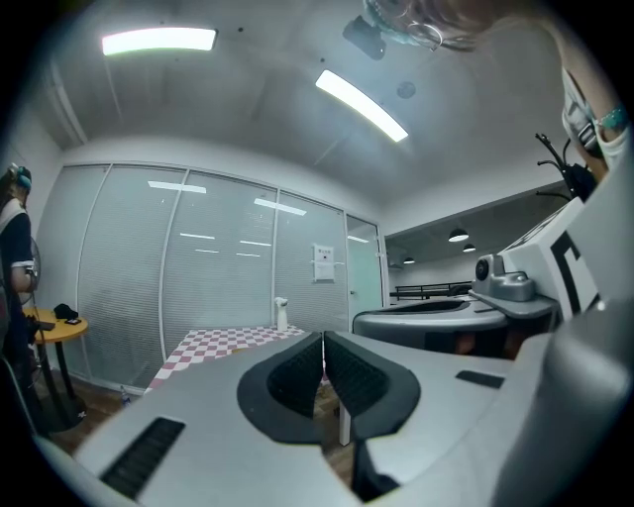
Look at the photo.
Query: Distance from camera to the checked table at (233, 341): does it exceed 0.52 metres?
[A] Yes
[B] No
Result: A
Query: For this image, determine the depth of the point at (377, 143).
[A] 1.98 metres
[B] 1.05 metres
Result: A
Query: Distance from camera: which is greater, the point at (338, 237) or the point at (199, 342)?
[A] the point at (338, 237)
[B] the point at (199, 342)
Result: A
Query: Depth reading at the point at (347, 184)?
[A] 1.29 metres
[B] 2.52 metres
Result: B
